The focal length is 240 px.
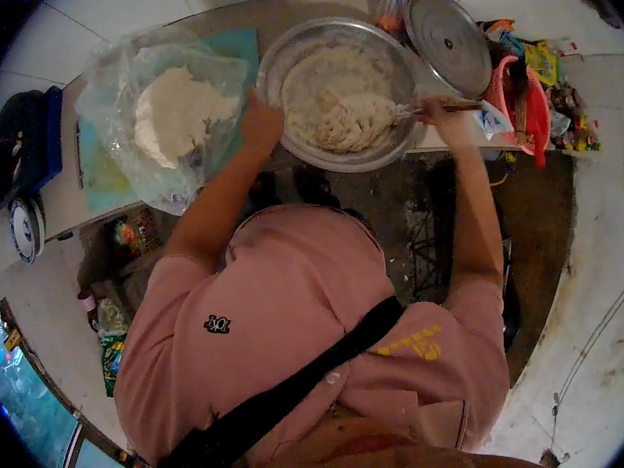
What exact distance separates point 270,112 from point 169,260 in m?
0.30

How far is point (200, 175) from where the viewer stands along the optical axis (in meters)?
0.46

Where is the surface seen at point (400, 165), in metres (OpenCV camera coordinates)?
(0.520, -0.404, 1.310)

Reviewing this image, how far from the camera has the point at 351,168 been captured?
43.8cm

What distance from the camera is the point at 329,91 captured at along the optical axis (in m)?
0.46

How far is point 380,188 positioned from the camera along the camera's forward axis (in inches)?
53.10

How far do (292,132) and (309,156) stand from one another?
0.10 meters

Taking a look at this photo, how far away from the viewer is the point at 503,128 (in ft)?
1.53

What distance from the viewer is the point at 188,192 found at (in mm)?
467

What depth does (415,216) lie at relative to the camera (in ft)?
4.53

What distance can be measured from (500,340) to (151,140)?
714 mm

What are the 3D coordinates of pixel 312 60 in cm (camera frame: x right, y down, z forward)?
(-0.4, -39.9, 44.9)

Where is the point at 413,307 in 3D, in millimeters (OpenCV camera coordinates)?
(107, 79, 231)

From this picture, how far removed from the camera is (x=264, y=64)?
364mm

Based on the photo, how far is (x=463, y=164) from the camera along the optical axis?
29.4 cm
